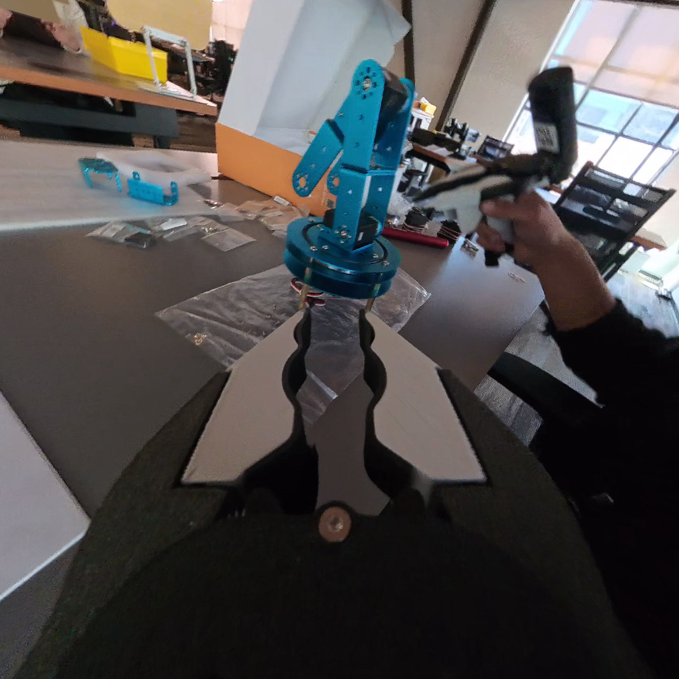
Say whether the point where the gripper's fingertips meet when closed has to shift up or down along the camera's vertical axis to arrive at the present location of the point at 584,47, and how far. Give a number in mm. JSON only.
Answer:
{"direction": "up", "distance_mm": 4288}

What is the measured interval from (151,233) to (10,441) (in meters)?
0.27

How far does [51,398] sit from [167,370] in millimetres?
64

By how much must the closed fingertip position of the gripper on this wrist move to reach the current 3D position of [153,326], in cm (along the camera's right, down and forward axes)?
(-15.9, 0.3, 9.1)

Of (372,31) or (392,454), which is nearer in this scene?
(392,454)

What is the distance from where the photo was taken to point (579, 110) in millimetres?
4466

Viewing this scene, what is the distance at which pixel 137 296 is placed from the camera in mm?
265

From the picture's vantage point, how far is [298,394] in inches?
9.06

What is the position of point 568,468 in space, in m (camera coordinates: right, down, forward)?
(0.254, 0.144, 0.317)

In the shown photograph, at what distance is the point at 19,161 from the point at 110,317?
0.36m

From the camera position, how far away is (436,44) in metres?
4.95

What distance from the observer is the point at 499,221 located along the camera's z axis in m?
0.37

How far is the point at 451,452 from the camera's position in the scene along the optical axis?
0.07 metres

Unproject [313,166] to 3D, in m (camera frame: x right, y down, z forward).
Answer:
(-0.023, -0.152, 0.250)

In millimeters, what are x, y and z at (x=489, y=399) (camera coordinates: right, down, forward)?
(755, 303, 1433)

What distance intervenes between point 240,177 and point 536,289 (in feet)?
2.04

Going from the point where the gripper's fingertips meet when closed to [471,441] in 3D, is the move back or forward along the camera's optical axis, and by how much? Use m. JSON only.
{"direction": "back", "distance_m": 0.081}

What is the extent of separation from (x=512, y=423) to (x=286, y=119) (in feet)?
4.89

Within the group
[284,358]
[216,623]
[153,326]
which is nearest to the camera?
[216,623]

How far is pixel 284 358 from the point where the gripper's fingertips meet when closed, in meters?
0.06

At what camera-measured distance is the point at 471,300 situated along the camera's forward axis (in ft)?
1.44

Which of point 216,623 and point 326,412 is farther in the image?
point 326,412

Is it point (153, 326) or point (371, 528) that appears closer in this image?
point (371, 528)

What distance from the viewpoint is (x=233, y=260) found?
1.154ft

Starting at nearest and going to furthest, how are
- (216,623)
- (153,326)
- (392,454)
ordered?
1. (216,623)
2. (392,454)
3. (153,326)

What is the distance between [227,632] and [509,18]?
728.0 cm

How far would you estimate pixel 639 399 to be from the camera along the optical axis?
0.31 m
